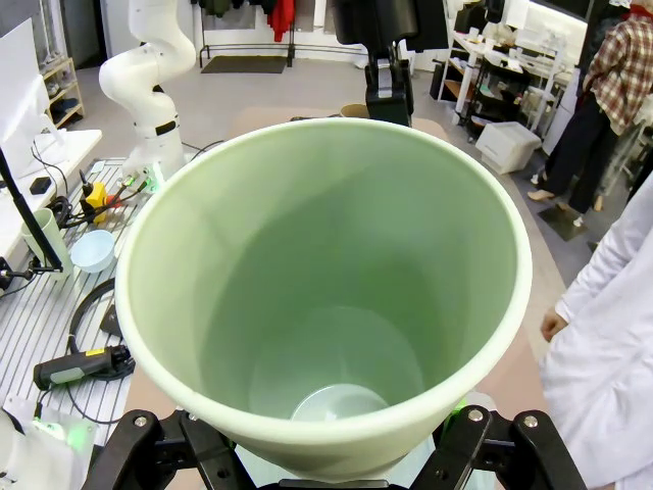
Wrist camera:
Operator: Find out if the surface at (625,186) is farther than 20 ft from the camera
Answer yes or no.
Robot: No
Operator: Give the depth of the surface at (438,109) relative to the camera. Report lengths in feet. Round it.
Robot: Looks like 11 ft.
Operator: Camera-to-surface at (539,184) range? Report lengths in feet. Round it.
Robot: Approximately 8 ft.
Operator: whats closer to the camera the surface at (115,401) or the surface at (597,62)
Robot: I'd say the surface at (115,401).
Operator: How far off is the surface at (59,283) from whoever took this picture? Report lengths in feet. Round it.
Robot: I'd estimate 2 ft.
Operator: In this picture, how far from the camera is the surface at (598,131)? Report lengths in feet. Round it.
Robot: I'd say 6 ft.
Operator: In three-dimensional space, how far apart are the surface at (115,401) and the surface at (59,283)? Report lengths in feet. Round it.
Robot: I'd say 1 ft.
